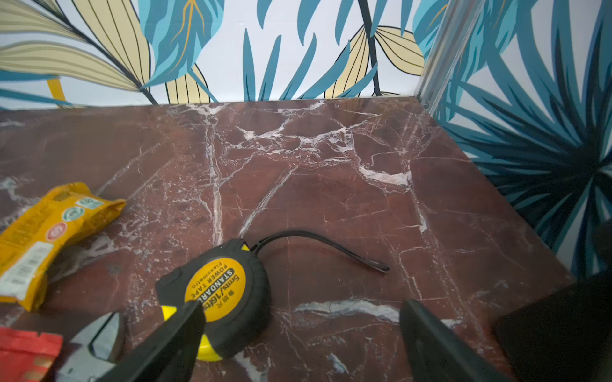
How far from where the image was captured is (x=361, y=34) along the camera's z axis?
1.218 ft

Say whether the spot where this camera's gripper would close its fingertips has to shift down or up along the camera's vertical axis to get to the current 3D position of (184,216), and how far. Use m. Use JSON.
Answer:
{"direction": "up", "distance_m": 0.023}

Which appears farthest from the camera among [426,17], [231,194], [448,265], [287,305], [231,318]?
[426,17]

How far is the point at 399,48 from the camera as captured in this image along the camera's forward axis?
1.285 feet

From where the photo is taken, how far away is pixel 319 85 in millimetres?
420

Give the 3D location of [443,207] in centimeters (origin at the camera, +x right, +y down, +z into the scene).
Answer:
(16.1, 2.1, 24.1)

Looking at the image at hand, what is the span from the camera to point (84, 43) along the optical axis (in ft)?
1.100

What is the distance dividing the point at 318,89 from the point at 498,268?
0.369m

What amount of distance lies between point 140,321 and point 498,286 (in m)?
0.297

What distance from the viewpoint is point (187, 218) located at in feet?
0.744

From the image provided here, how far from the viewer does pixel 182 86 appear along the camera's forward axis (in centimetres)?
39.4

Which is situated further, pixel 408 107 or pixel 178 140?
pixel 408 107

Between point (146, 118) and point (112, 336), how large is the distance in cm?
30.5

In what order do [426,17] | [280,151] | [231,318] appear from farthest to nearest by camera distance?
1. [426,17]
2. [280,151]
3. [231,318]

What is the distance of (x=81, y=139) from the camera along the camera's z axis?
1.013ft

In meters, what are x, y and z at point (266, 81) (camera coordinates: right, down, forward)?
(-0.063, -0.187, 0.405)

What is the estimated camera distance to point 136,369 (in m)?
0.059

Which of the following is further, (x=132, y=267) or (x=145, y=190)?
(x=145, y=190)

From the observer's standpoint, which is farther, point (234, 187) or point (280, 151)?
point (280, 151)

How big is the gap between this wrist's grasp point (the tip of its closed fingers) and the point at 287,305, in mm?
88

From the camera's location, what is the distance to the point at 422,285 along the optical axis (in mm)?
187

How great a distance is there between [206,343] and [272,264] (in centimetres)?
7.7

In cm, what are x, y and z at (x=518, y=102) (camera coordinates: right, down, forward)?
(29.3, -10.6, 28.8)

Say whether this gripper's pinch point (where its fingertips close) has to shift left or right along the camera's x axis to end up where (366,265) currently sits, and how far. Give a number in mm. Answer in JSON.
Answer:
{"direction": "right", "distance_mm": 60}

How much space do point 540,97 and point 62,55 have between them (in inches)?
27.03

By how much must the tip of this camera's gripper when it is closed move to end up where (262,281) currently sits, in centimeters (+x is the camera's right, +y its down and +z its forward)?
(-2.7, 1.1, 5.7)

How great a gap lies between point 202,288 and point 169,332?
0.270 ft
